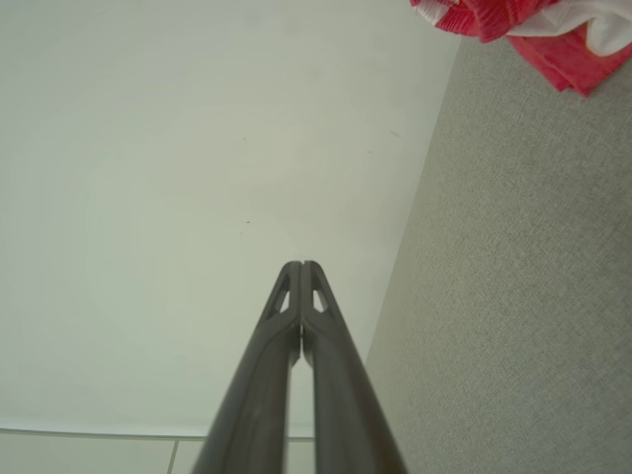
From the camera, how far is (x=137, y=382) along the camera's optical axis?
2.952 feet

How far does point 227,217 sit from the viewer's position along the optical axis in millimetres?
597

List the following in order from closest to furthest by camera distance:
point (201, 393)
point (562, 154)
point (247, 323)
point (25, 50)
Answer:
point (562, 154) → point (25, 50) → point (247, 323) → point (201, 393)

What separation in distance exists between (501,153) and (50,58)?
0.585 metres

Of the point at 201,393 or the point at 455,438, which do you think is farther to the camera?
the point at 201,393

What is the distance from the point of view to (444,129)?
0.337 meters

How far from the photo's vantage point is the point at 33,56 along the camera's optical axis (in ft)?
1.417

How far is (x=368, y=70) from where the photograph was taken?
17.73 inches

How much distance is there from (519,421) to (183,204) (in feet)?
1.833

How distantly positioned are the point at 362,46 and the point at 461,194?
0.922 ft

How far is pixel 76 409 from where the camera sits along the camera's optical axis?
100.7cm

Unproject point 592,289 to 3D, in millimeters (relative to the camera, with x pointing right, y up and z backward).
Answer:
(126, -24, -143)

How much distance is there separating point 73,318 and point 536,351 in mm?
918

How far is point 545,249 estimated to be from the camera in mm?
172

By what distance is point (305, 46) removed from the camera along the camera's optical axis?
43.5 centimetres

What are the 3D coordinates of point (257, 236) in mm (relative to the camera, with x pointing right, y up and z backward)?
(-113, 1, -621)

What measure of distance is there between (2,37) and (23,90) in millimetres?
73

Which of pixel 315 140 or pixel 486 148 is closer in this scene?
pixel 486 148

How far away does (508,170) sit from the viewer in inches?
8.22

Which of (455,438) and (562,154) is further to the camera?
(455,438)

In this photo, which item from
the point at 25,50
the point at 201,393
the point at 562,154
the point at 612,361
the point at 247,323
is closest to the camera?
the point at 612,361

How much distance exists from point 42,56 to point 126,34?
0.433 ft

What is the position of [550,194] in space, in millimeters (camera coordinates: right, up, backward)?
(126, 23, -172)
